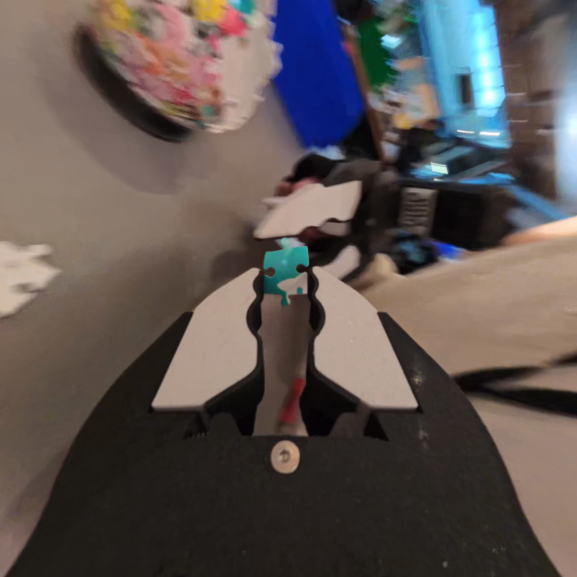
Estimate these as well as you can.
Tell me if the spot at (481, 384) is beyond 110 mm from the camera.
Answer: Yep
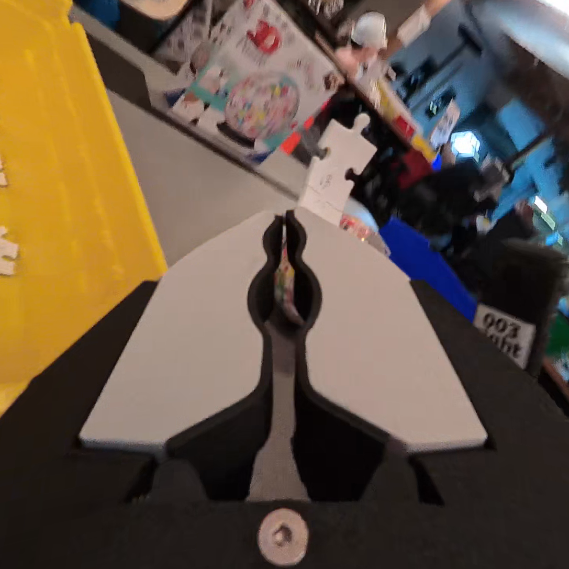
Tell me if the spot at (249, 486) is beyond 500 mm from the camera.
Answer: Nope
